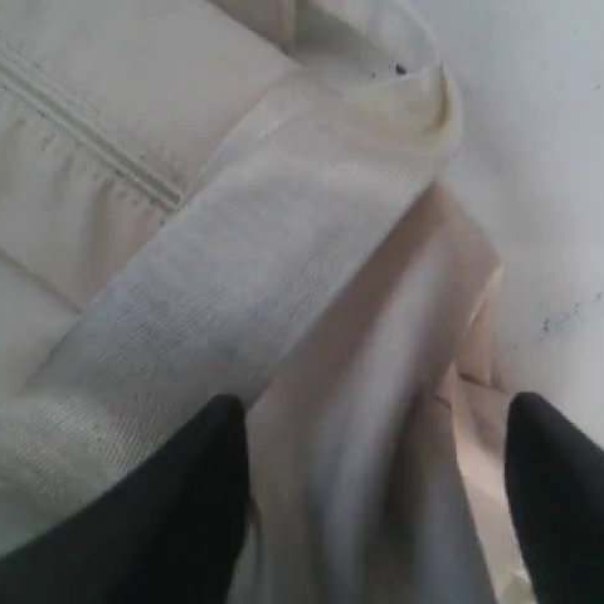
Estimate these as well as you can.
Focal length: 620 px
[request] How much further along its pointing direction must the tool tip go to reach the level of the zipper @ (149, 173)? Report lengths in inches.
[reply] 2.3 inches
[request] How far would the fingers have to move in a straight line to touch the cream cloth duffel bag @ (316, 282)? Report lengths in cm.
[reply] 3.2 centimeters
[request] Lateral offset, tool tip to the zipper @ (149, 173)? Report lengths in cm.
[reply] Left by 5.8 centimeters
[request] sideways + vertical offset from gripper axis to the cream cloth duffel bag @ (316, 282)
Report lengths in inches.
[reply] Left by 0.4 inches; up by 1.1 inches
